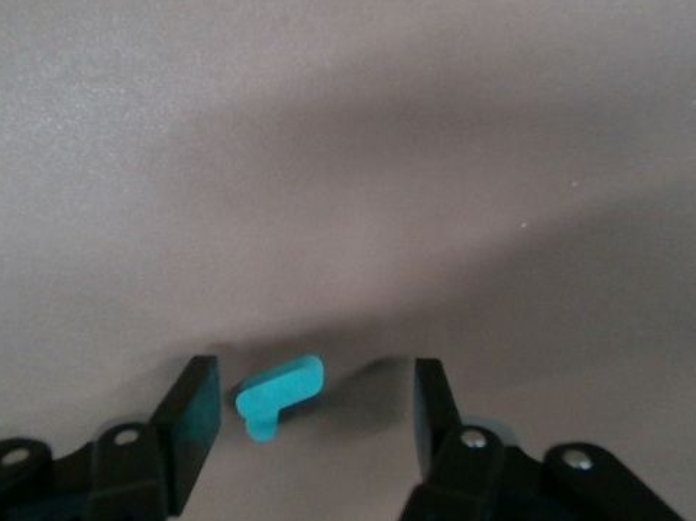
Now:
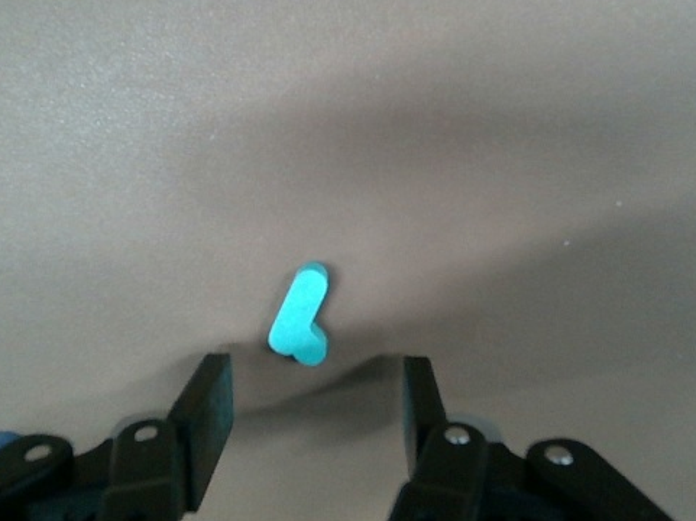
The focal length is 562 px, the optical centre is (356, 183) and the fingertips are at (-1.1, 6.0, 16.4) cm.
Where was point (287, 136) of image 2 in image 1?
[274, 130]
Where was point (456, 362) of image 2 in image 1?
[452, 356]
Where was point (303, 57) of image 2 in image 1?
[291, 51]
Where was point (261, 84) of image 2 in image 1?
[250, 79]
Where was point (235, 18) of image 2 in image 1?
[225, 14]
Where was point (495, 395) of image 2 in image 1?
[491, 390]
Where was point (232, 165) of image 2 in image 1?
[218, 160]
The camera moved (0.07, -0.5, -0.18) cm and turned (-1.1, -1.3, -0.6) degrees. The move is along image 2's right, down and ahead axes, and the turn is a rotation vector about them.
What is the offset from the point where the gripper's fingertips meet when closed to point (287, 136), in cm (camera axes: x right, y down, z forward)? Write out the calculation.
Match in image 1: (274, 130)
Lens distortion: small
With the camera's turn undone = (274, 130) rotated by (1.1, 1.3, 0.6) degrees = (287, 118)
Shift in y = 118 − 136 = -18 px
Pixels from centre = 118 − 183 = -65 px
Depth = (focal length × move down − pixels from centre × move ahead) / shift = (562 × (-0.5) − (-65) × (-0.18)) / (-18) = (-281 − 11.7) / (-18) = -292.7 / (-18) = 16.3 cm
Right of the camera = (x − centre x) × depth / focal length = (287 − 356) × 16.3 / 562 = -2.0 cm
Down from the camera = (y − centre y) × depth / focal length = (136 − 183) × 16.3 / 562 = -1.4 cm
Offset = (right, down, depth) − fingertips = (-2.0, -1.4, 16.3) − (-1.1, 6.0, 16.4) = (-0.9, -7.4, -0.1) cm
If I closed now, would that point be between the fingertips? no
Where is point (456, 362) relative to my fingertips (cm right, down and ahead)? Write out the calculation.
Match in image 1: (452, 356)
Lens distortion: small
With the camera's turn undone = (452, 356) rotated by (1.1, 1.3, 0.6) degrees = (463, 346)
Shift in y = 346 − 362 = -16 px
Pixels from centre = 346 − 183 = 163 px
Depth = (focal length × move down − pixels from centre × move ahead) / shift = (562 × (-0.5) − 163 × (-0.18)) / (-16) = (-281 − (-29.34)) / (-16) = -251.66 / (-16) = 15.7 cm
Right of the camera = (x − centre x) × depth / focal length = (456 − 356) × 15.7 / 562 = 2.8 cm
Down from the camera = (y − centre y) × depth / focal length = (362 − 183) × 15.7 / 562 = 5.0 cm
Offset = (right, down, depth) − fingertips = (2.8, 5.0, 15.7) − (-1.1, 6.0, 16.4) = (3.9, -1.0, -0.7) cm
If I closed now, would that point be between the fingertips? maybe
